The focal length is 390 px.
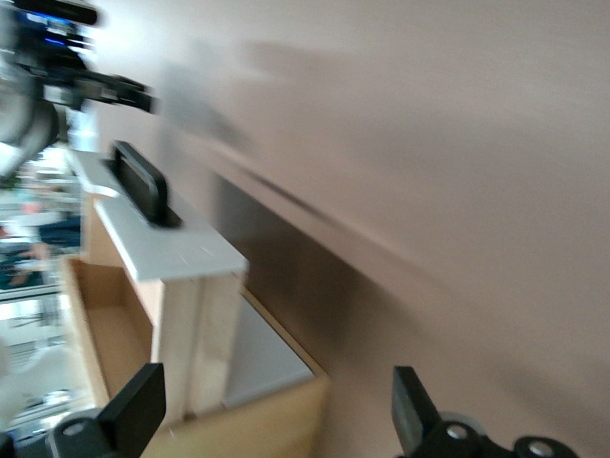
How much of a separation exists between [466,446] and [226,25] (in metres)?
0.535

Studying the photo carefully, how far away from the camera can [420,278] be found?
0.279 metres

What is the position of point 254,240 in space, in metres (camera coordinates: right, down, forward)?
(-0.063, 0.014, 0.485)

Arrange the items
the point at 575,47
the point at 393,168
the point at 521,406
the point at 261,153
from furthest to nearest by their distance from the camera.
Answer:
the point at 261,153 > the point at 393,168 > the point at 521,406 > the point at 575,47

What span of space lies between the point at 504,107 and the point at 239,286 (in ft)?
0.707

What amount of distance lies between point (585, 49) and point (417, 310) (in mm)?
185

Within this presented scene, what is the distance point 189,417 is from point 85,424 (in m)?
0.237

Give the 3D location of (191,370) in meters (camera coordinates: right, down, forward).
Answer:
(-0.089, 0.112, 0.303)

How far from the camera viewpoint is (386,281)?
307 millimetres

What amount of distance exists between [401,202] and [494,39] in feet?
0.386

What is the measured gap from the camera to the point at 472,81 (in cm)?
23.3

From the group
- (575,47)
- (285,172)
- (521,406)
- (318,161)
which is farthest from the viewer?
(285,172)

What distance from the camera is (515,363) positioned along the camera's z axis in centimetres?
22.8

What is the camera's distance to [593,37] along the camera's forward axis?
18.3 centimetres

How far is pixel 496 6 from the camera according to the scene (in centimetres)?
21.9

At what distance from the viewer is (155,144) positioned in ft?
2.554

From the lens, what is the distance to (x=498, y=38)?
0.218 m

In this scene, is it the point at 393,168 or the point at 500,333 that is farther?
the point at 393,168

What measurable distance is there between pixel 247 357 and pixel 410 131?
0.268 m

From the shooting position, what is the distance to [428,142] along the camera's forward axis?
10.36 inches

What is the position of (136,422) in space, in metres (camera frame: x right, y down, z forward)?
(-0.054, 0.062, 0.123)

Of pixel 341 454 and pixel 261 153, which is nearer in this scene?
pixel 341 454
